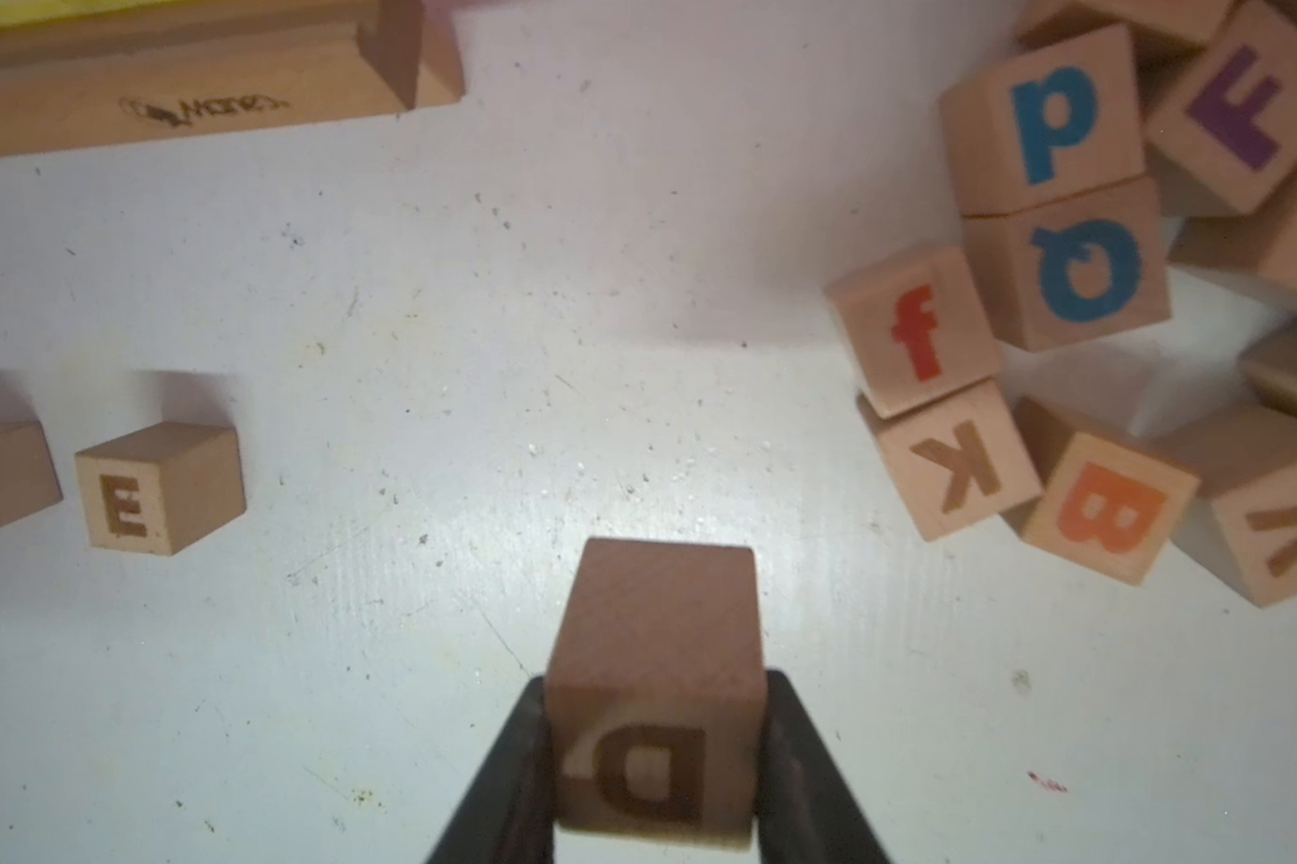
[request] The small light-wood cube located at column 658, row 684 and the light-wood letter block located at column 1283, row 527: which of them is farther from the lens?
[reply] The light-wood letter block
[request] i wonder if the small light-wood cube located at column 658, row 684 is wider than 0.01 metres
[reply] Yes
